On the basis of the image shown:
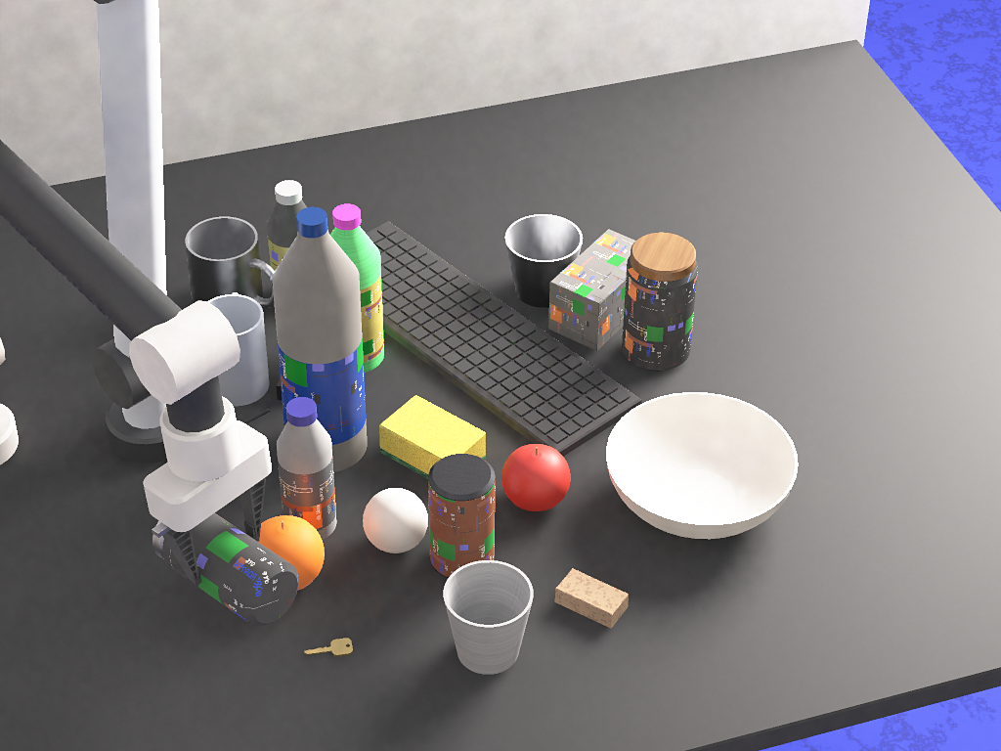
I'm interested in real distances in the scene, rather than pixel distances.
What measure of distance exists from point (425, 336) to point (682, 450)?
33.5cm

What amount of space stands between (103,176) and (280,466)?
0.685 meters

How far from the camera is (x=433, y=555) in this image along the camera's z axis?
2.125 meters

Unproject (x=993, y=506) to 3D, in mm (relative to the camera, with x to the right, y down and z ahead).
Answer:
(521, 138, 2215)

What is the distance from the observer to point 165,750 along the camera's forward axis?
196.5cm

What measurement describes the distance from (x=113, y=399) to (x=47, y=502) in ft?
0.420

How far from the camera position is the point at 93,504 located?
220.7 cm

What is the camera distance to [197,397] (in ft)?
5.908

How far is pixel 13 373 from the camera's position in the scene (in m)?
2.360

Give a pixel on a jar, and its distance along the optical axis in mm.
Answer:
[238,571], 1907 mm

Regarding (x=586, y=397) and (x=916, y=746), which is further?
(x=916, y=746)

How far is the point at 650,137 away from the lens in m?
2.712

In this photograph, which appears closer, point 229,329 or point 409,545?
point 229,329

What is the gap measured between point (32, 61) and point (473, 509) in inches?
33.77

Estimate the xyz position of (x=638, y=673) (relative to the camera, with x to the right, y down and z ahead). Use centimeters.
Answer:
(13.5, 29.0, 204.0)

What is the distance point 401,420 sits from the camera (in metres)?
2.246

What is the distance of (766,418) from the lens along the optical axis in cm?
222.7

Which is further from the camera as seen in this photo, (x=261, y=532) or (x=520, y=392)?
(x=520, y=392)
